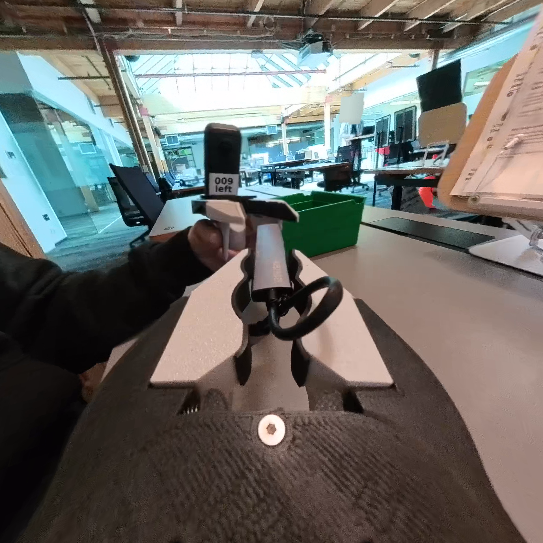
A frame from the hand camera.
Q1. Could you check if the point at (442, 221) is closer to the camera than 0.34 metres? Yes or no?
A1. No.

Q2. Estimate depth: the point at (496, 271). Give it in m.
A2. 0.346 metres.

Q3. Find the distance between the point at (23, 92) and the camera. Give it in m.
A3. 3.620 metres.

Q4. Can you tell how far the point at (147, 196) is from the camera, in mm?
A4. 1327 millimetres.

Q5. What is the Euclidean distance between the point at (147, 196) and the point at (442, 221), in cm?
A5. 141.3 centimetres.

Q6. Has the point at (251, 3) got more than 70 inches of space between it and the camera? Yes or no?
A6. Yes.

